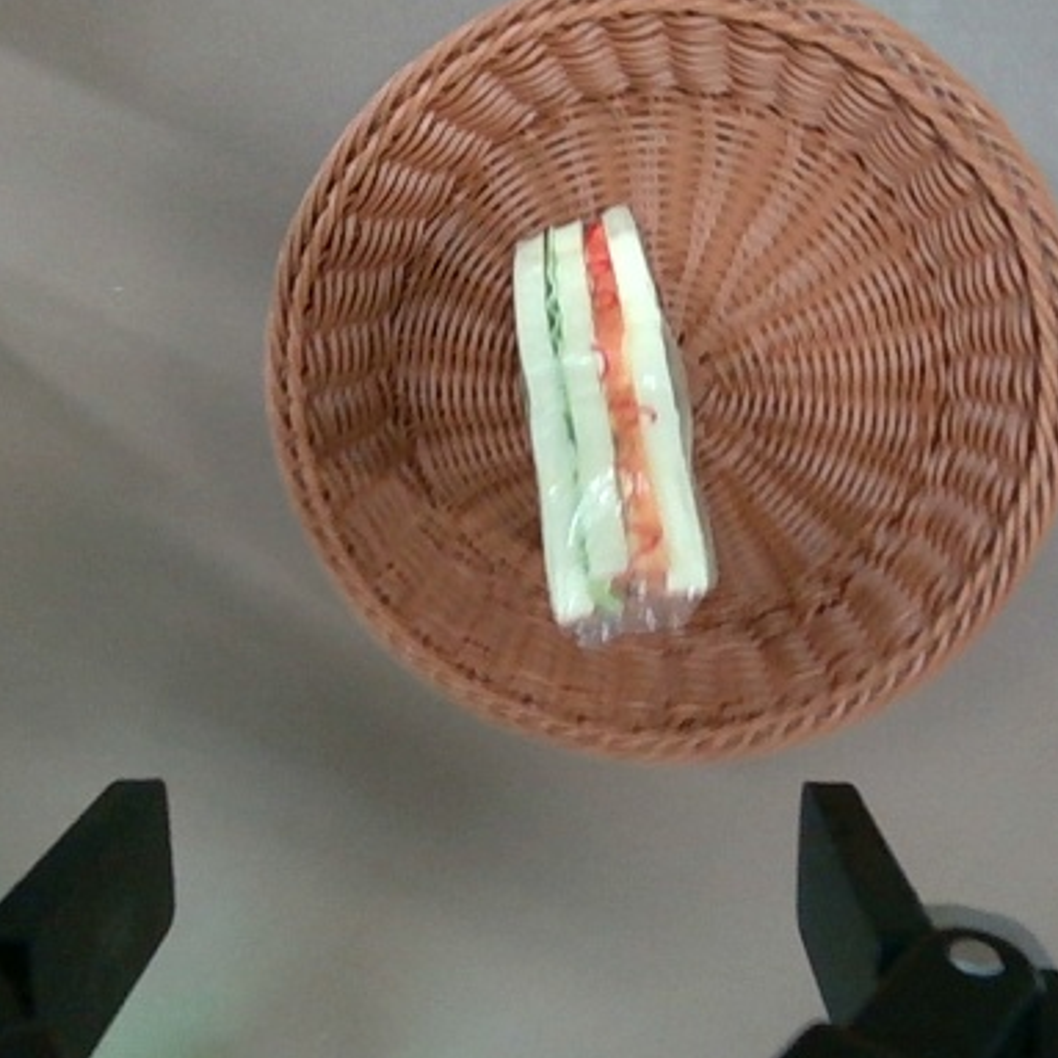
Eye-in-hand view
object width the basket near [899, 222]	0.291 m.
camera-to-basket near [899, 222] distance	0.404 m.
